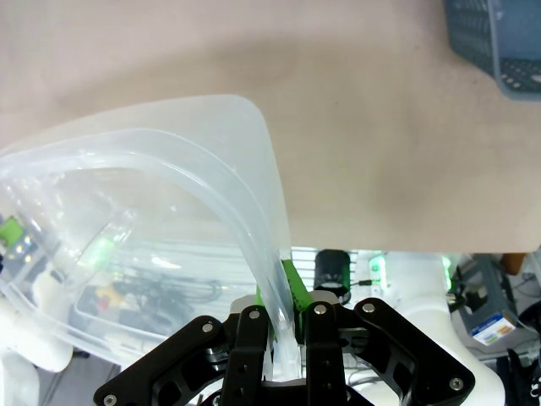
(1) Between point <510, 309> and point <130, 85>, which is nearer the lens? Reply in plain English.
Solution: Should be point <130, 85>.
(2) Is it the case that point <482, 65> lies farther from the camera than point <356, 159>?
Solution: nope
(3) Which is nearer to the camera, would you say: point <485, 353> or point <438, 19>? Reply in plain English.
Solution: It looks like point <438, 19> is nearer.
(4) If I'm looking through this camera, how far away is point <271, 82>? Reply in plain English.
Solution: About 0.319 metres from the camera.
